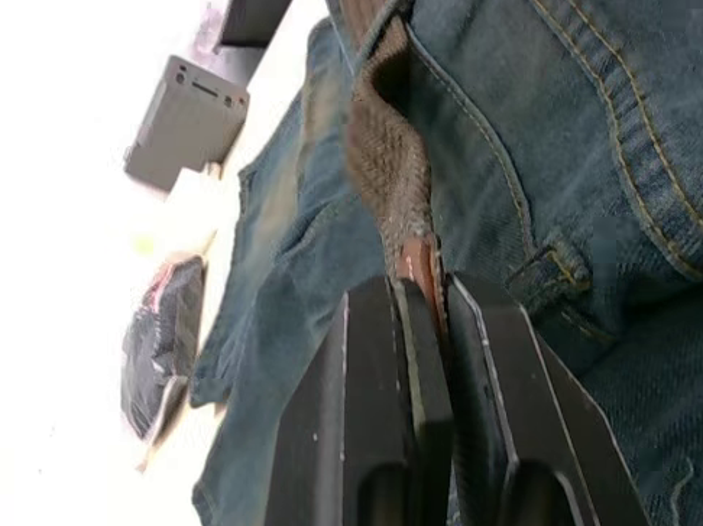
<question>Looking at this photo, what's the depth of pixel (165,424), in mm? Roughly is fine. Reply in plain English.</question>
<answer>Seen from the camera, pixel (165,424) lies at a depth of 546 millimeters.</answer>
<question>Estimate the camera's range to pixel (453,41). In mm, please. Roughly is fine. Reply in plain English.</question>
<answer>Relative to the camera, pixel (453,41) sits at a depth of 207 millimeters.</answer>
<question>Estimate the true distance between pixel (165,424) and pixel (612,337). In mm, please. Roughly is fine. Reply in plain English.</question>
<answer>The straight-line distance between pixel (165,424) and pixel (612,337) is 505 millimeters.</answer>
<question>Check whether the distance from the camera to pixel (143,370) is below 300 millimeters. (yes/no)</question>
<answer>no</answer>
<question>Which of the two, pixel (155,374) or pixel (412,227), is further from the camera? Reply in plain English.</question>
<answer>Between pixel (412,227) and pixel (155,374), the one that lies farther from the camera is pixel (155,374).</answer>
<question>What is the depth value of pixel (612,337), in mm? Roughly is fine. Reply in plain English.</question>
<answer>Seen from the camera, pixel (612,337) lies at a depth of 119 millimeters.</answer>
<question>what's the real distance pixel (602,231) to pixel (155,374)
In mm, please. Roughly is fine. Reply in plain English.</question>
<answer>Pixel (602,231) and pixel (155,374) sit about 472 millimeters from each other.</answer>
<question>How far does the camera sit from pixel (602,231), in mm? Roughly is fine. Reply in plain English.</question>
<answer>The range from the camera to pixel (602,231) is 119 millimeters.</answer>
